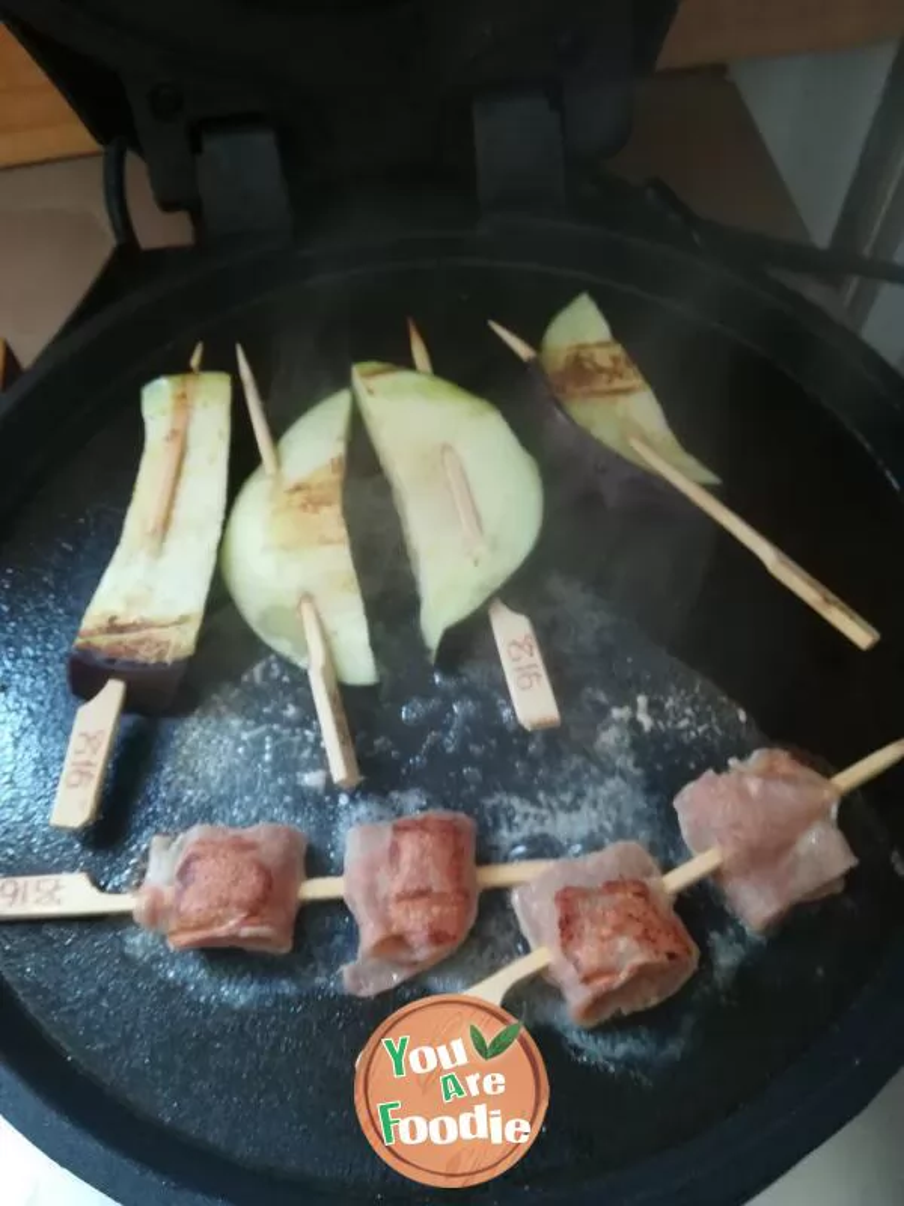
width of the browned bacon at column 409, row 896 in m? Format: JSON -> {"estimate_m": 0.035}
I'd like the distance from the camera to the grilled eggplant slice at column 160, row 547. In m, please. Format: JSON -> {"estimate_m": 0.521}
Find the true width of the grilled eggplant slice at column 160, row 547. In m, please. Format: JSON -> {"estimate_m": 0.028}
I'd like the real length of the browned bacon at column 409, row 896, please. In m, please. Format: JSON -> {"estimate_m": 0.050}
